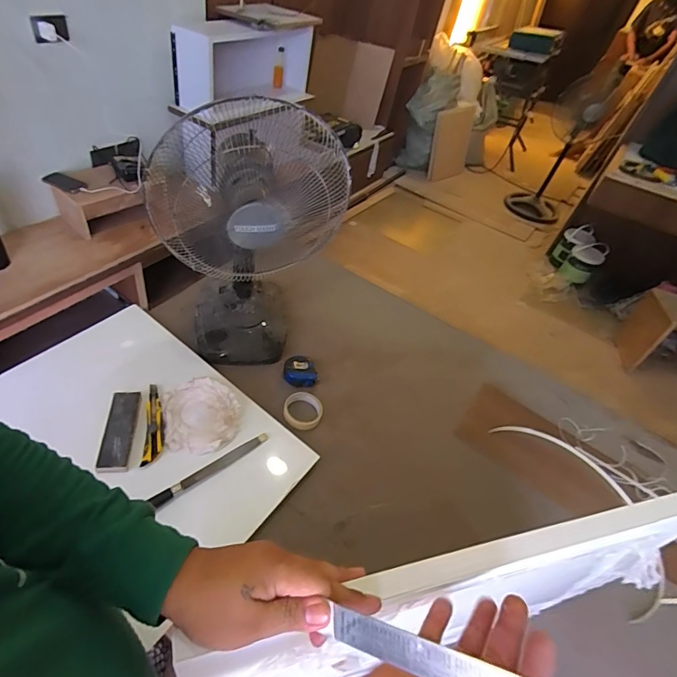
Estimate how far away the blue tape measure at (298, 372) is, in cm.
106.2
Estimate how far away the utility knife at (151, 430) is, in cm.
89.0
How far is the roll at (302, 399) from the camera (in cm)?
98.1
